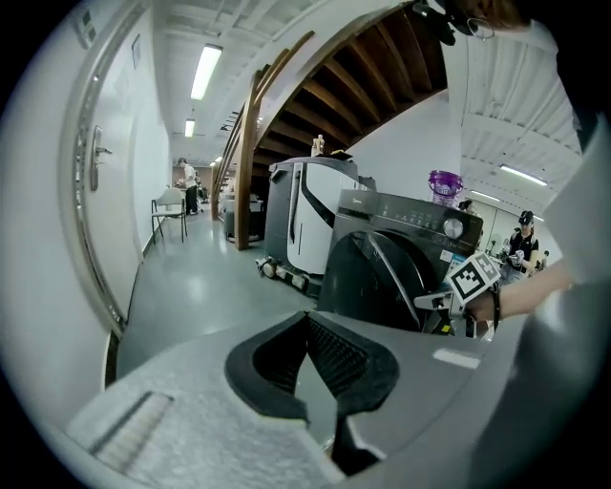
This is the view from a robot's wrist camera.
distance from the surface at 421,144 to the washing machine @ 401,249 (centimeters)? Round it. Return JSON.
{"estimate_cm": 181}

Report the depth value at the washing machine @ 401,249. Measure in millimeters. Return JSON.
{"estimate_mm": 447}

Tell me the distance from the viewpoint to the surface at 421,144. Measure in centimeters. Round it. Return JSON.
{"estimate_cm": 126}

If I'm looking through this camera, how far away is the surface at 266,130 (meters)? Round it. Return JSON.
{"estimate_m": 1.28}

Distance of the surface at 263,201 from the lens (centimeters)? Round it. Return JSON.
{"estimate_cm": 214}

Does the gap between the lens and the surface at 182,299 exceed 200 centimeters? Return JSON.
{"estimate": false}

